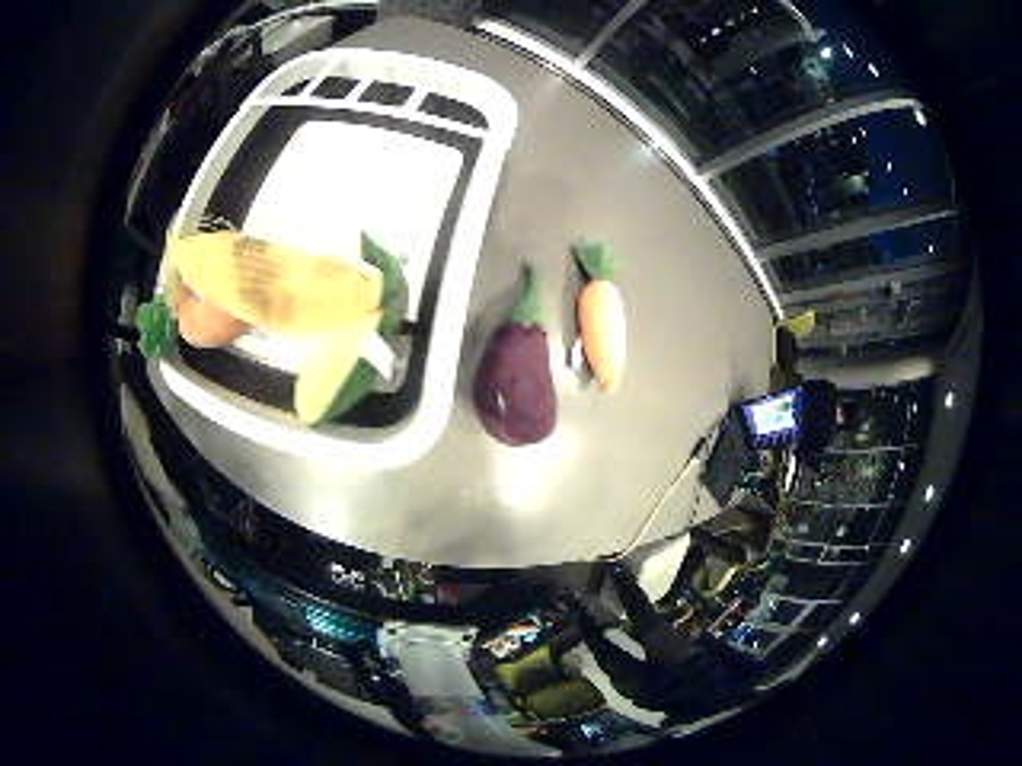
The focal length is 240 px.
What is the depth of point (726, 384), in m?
0.587
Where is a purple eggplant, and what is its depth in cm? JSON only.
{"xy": [515, 400], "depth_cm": 21.8}
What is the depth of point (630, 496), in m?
0.374
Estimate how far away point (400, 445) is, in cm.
13.3
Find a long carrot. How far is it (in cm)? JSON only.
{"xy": [602, 301], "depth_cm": 31.3}
